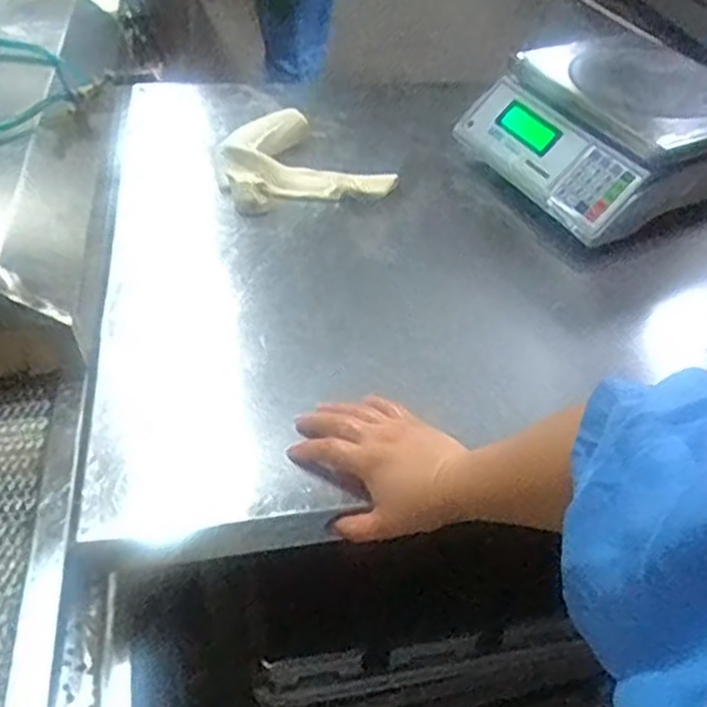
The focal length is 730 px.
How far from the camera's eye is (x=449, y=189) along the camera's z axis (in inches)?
36.88

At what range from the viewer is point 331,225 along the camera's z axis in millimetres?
857

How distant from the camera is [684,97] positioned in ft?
2.927

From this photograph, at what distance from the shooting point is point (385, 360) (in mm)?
698

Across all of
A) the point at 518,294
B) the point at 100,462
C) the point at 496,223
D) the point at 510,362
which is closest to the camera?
the point at 100,462

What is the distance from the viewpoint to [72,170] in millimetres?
793

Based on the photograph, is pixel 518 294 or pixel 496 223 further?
pixel 496 223

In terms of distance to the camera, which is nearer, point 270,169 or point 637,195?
point 637,195

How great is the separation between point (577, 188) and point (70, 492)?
0.621m

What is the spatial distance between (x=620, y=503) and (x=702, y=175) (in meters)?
0.653

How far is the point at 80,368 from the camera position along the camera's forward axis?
25.85 inches

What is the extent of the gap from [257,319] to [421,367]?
0.561ft

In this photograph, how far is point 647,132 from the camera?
80.7cm

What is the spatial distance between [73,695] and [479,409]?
425 mm

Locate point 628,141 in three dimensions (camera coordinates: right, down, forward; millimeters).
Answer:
(310, -238, 807)

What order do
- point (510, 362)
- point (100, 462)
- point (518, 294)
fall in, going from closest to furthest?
point (100, 462) → point (510, 362) → point (518, 294)

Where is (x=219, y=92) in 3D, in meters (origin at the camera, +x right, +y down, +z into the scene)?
(-0.198, -0.388, 1.110)

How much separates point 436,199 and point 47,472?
55.5 centimetres

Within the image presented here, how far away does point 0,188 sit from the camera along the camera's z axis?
0.706 metres

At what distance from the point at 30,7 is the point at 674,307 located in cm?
93.8

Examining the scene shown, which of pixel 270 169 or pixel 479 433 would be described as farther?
pixel 270 169

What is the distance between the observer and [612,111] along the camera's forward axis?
2.763 feet

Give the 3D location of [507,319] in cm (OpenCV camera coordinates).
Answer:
(16.3, -3.6, 75.9)
